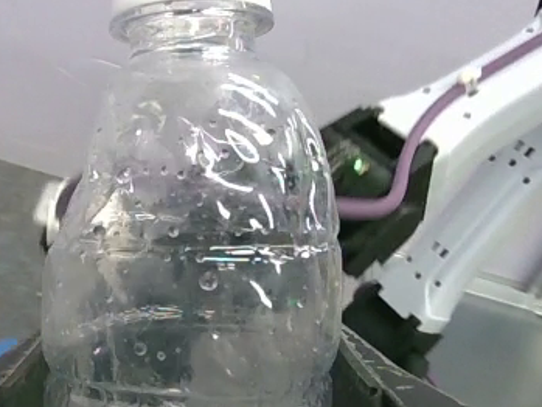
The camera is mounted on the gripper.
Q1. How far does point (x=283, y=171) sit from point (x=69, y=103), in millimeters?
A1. 822

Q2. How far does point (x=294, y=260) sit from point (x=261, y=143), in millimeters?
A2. 21

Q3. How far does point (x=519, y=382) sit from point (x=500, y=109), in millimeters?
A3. 460

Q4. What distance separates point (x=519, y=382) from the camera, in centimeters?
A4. 74.3

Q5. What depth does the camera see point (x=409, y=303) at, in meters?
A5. 0.549

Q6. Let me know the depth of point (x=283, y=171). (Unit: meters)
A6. 0.106

